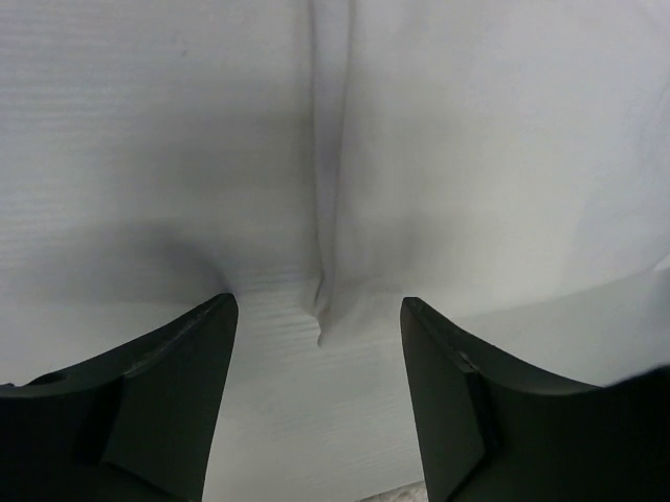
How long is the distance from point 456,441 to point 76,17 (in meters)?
0.128

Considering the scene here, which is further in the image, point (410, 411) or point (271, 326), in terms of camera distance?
point (410, 411)

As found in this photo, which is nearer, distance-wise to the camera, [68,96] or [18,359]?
[68,96]

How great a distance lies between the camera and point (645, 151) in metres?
0.181

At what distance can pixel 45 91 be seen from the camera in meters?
0.100

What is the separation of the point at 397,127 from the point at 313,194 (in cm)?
3.6

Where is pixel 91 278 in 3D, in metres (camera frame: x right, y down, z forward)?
(-0.074, 0.006, 0.125)

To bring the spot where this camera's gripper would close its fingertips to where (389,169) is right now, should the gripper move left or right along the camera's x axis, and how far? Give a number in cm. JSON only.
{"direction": "right", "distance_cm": 2.6}

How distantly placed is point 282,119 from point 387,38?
40 millimetres

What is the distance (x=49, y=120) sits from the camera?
0.103 metres

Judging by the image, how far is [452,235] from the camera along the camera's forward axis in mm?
167

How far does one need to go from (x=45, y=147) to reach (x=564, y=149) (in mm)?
180

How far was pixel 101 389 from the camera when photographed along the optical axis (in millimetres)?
66

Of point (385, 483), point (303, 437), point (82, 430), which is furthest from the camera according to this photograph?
point (385, 483)

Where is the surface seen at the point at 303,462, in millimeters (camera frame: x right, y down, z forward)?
(-14, 105, 208)

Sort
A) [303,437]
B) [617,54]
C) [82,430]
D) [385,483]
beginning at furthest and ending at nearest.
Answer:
[385,483] > [303,437] > [617,54] > [82,430]

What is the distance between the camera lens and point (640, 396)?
38 millimetres

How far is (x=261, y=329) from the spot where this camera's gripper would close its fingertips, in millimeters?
25

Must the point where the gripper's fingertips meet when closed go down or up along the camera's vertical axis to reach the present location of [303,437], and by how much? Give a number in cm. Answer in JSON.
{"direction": "down", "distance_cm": 7.1}

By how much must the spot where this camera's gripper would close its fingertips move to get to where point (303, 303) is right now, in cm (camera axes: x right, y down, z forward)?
(-0.5, 0.1, 1.0)

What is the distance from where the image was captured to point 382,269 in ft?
0.537

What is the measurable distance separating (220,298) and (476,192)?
105 millimetres

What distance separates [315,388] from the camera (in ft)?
0.604

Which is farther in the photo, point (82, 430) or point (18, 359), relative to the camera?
point (18, 359)

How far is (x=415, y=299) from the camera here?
0.452ft

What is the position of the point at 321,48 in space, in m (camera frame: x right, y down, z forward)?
(-0.002, -0.060, 0.116)
